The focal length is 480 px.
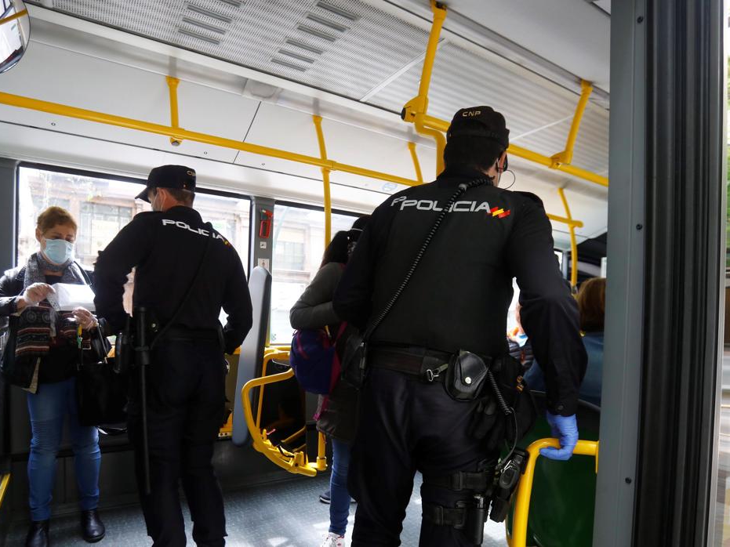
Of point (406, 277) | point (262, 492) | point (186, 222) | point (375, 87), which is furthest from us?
point (262, 492)

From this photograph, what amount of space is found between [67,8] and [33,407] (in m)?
2.03

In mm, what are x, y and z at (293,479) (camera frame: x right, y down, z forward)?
(-576, 1641, 3799)

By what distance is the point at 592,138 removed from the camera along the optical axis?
4024 millimetres

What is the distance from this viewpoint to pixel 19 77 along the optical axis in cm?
251

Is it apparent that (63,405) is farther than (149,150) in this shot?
No

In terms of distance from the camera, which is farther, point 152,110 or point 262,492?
point 262,492

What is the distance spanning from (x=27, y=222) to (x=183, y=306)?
211cm

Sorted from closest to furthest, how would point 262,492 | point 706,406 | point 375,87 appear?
point 706,406 → point 375,87 → point 262,492

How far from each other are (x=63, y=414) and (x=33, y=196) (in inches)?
71.0

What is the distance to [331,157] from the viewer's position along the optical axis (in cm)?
384

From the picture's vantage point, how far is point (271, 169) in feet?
12.7

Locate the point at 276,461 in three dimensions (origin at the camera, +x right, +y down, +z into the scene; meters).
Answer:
(-0.56, 1.18, 2.98)

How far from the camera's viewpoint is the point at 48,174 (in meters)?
3.51

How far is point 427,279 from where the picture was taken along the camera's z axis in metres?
1.53

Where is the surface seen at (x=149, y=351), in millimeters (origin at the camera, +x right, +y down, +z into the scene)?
(-987, 356, 2132)

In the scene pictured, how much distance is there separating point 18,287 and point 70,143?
111 centimetres

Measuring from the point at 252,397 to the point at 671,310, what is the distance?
245 cm

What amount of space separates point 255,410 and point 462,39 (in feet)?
8.44

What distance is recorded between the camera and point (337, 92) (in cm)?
299

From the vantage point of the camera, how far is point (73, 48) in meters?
2.41

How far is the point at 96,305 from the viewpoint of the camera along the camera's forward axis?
7.13 feet

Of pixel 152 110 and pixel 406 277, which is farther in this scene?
pixel 152 110
